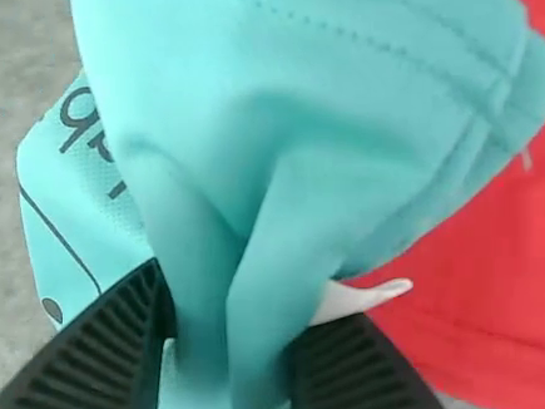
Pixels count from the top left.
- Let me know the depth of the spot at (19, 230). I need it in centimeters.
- About 27 cm from the camera.
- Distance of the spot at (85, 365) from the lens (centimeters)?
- Depth: 9 cm.
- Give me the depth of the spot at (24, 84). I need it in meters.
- Maybe 0.26 m.
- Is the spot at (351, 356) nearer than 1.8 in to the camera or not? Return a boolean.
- False
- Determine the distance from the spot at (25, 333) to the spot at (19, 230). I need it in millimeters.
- ~51 mm
